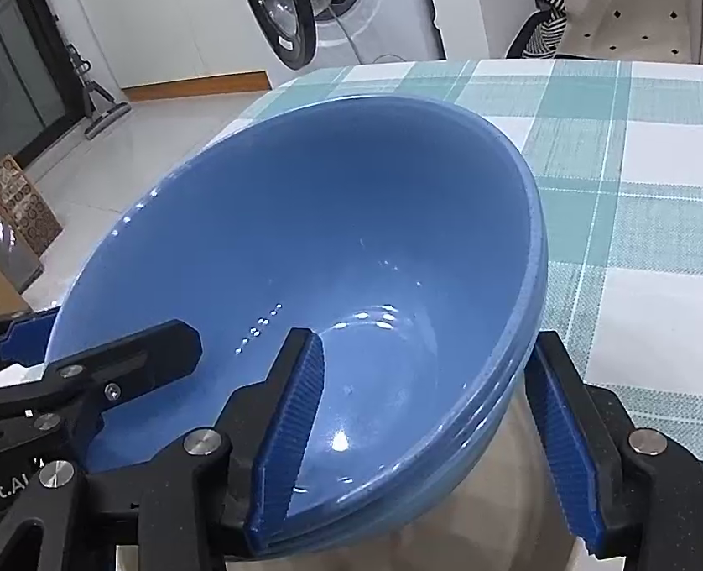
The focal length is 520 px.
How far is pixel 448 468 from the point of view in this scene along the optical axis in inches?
3.90

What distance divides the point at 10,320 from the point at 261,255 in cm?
11.2

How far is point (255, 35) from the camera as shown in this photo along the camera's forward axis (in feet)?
5.312

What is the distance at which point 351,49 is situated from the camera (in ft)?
4.382

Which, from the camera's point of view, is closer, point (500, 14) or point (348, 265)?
point (348, 265)

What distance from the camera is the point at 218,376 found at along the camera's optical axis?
20.9 cm

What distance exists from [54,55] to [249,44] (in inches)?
44.47

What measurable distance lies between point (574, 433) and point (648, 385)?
0.151 m

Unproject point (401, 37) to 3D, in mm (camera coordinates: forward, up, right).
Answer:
(1235, 647, 119)

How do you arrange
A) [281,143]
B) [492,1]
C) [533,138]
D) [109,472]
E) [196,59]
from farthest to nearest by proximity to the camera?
[196,59]
[492,1]
[533,138]
[281,143]
[109,472]

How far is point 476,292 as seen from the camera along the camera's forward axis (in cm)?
16.5

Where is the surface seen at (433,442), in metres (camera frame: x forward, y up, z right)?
(0.091, -0.029, 0.014)

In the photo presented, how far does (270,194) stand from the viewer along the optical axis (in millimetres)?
216

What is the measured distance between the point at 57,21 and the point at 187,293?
2489mm

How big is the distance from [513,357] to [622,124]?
12.19 inches

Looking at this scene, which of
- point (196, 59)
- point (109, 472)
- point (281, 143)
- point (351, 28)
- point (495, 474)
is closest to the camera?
point (109, 472)

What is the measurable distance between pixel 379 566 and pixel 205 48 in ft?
6.537

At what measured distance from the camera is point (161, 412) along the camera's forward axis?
18.6 cm

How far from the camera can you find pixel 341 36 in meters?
1.317

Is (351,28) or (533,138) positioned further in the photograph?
(351,28)

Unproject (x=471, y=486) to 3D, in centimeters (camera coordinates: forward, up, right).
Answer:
(18.4, -7.8, 4.4)

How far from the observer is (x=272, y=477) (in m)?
0.083

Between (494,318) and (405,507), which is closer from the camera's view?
(405,507)
